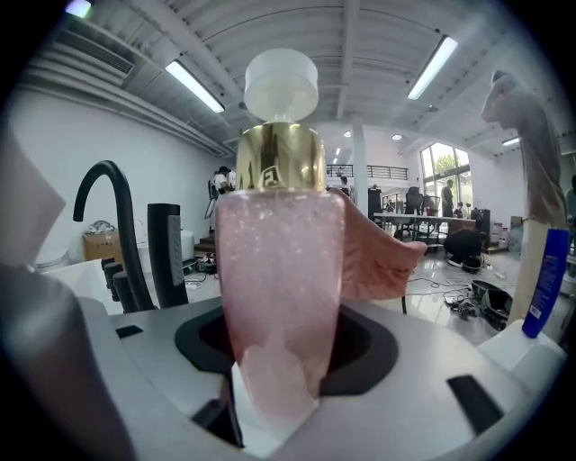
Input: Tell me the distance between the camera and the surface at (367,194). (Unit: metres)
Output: 2.33 m.
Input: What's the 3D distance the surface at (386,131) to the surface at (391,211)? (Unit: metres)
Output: 1.80 m.
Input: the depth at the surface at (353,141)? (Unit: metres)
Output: 2.33 m.
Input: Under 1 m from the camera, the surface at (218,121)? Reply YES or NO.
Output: NO.
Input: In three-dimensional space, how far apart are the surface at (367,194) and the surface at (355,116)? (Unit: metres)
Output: 1.72 m.
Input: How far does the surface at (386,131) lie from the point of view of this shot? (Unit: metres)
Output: 2.25 m.
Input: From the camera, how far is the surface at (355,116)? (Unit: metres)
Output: 2.20 m.
